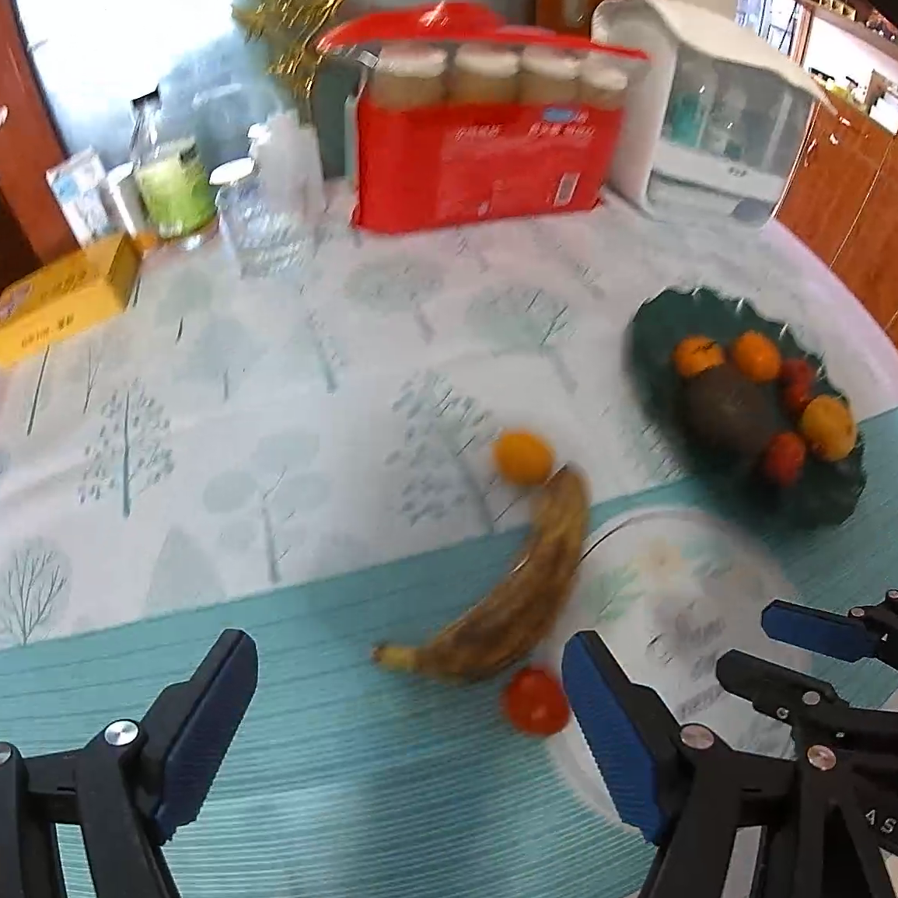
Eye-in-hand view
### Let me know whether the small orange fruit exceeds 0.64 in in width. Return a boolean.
True

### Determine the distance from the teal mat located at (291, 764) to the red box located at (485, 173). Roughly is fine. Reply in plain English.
I'd say 19 in.

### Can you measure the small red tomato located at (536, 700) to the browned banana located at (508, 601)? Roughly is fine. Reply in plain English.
Around 2 in.

